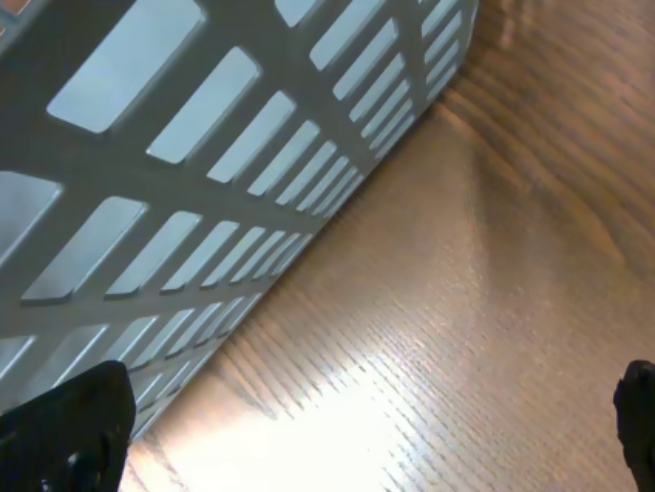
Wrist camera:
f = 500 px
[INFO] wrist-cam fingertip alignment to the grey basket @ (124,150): Left 1.6 inches; up 1.8 inches.
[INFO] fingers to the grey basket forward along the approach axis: 0.4 inches.
